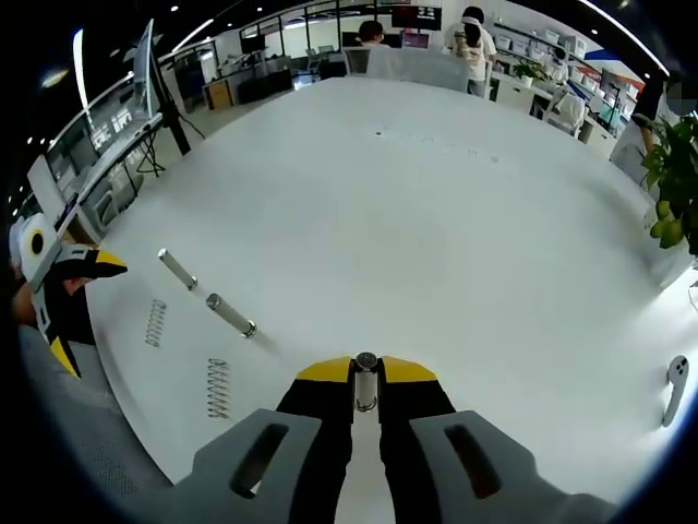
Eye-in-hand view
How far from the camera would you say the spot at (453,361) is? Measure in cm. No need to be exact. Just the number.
16

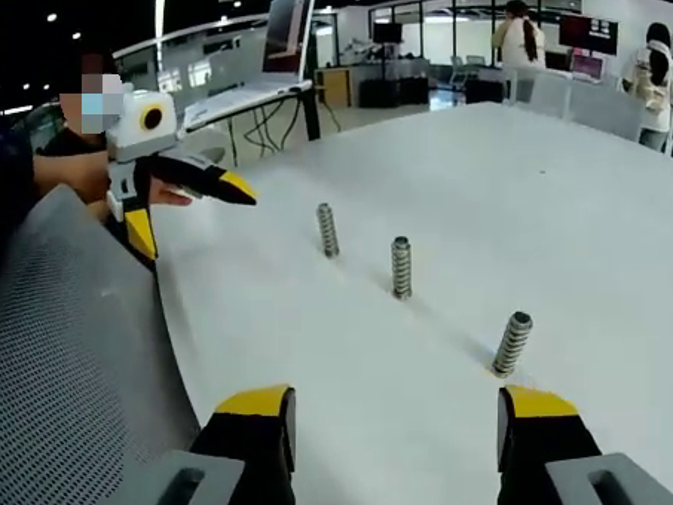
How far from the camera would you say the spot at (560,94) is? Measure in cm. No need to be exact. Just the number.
82

